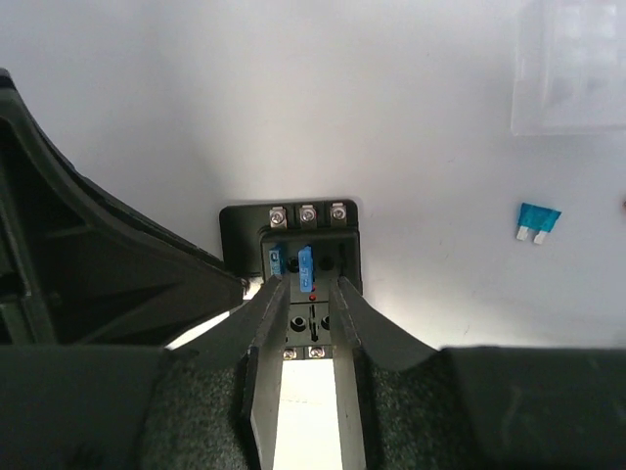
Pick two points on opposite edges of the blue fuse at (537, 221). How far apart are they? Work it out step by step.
Actual size ≈ 1.8 cm
Opposite edges: (534, 241), (541, 206)
Size in the image = sqrt((541 - 534)^2 + (241 - 206)^2) = 36 px
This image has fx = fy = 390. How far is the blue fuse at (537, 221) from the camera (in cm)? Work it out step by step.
Distance = focal length * actual size / size in the image = 390 * 1.8 / 36 = 19.5 cm
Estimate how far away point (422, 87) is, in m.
0.188
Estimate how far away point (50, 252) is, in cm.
11.1
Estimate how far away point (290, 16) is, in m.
0.183
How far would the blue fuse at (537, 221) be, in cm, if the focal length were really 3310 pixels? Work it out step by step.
Distance = focal length * actual size / size in the image = 3310 * 1.8 / 36 = 165.5 cm
